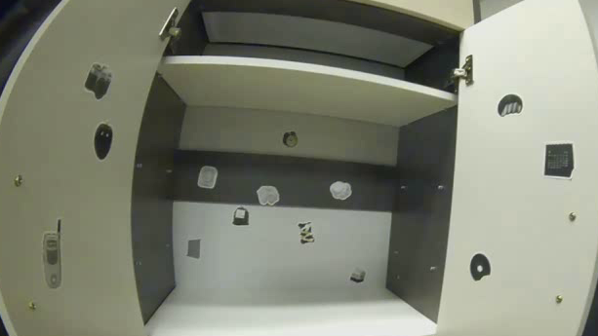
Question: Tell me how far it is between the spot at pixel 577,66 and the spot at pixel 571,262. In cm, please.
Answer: 24.5 centimeters

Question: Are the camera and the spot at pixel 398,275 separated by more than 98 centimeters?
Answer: no

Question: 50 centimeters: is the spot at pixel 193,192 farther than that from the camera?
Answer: yes

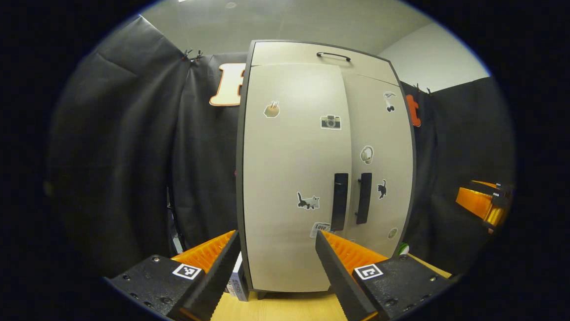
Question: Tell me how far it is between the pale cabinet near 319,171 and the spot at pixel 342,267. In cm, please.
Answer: 28.7 centimeters

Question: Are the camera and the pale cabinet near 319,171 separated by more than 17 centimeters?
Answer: yes

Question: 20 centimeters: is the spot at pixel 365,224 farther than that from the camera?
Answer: yes

